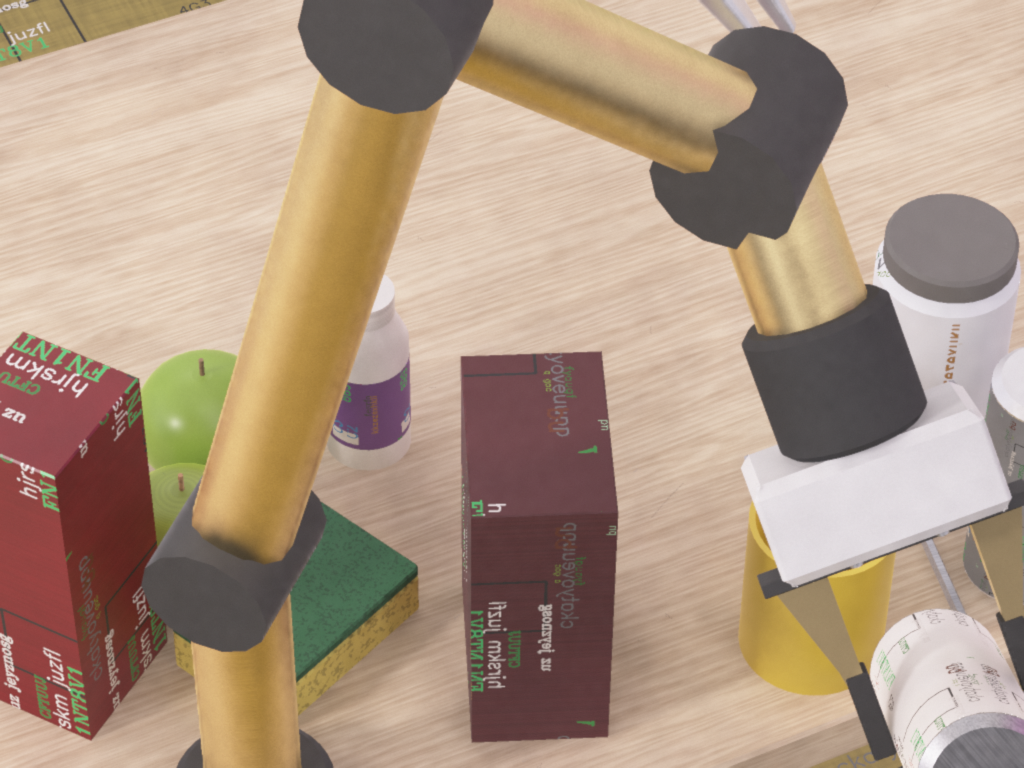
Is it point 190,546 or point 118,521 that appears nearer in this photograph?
point 190,546

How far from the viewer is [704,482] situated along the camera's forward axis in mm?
1664

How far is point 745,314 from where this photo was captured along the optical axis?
174.5 cm

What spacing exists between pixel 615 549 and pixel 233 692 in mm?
178

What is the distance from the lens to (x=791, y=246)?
121.1cm

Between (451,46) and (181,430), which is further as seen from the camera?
(181,430)

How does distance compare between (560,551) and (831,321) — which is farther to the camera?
(560,551)

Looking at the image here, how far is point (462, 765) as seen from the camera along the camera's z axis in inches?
60.73

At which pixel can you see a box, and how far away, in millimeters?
[73, 536], 1454 millimeters

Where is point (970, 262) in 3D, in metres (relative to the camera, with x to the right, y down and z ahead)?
(0.218, -0.058, 1.591)

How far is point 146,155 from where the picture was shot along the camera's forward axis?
182.5cm

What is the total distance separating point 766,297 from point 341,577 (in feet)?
1.366

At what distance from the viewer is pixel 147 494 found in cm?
150.9

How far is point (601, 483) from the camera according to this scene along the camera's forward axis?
144.9 centimetres

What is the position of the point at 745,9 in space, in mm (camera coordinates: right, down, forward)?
(104, -167, 1487)

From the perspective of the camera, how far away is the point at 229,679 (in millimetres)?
1407

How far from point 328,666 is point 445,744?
0.066 metres

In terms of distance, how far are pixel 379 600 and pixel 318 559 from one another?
0.127 feet
